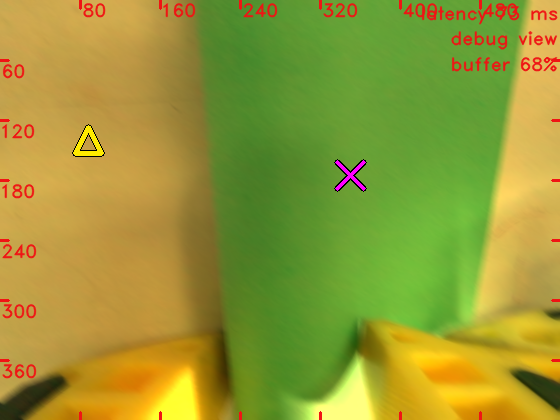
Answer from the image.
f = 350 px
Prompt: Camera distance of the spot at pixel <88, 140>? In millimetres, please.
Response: 65

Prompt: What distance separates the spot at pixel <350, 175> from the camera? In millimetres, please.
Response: 81

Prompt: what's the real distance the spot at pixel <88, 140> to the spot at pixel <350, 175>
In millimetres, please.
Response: 55

